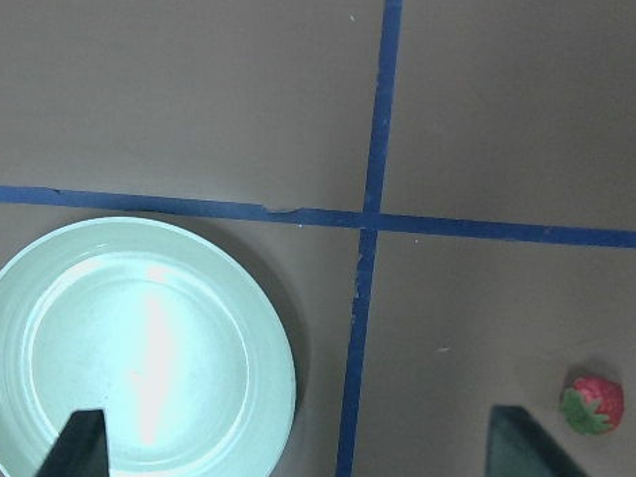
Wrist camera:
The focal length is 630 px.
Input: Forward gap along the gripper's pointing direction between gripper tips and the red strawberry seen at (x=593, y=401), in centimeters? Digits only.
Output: 18.4
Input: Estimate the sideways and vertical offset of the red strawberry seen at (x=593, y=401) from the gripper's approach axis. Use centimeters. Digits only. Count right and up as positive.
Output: 17.5, -7.2
